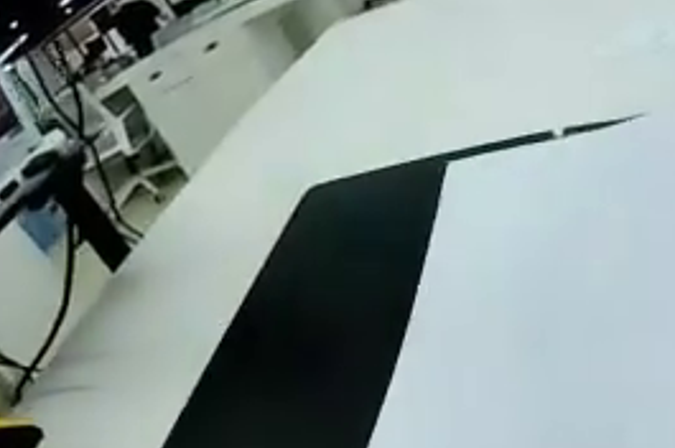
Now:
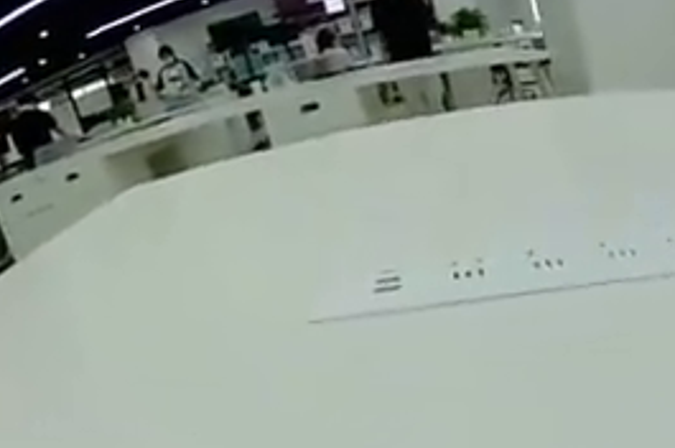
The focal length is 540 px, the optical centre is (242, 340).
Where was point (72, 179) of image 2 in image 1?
[211, 49]
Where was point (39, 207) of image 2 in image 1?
[179, 81]
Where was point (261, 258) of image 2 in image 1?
[553, 34]
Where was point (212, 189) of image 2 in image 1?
[442, 9]
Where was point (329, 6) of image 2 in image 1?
out of view
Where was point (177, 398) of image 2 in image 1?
[580, 87]
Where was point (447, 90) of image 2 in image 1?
out of view
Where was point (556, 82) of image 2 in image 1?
out of view
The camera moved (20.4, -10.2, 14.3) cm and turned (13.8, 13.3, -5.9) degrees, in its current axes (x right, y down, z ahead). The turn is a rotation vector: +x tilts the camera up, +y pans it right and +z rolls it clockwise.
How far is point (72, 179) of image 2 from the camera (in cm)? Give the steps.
Same point in image 1: (211, 49)
Lens distortion: too large to triangulate
Estimated depth ≈ 231.0 cm
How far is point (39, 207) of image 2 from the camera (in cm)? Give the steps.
Same point in image 1: (179, 81)
Lens distortion: too large to triangulate
Estimated depth ≈ 239.4 cm
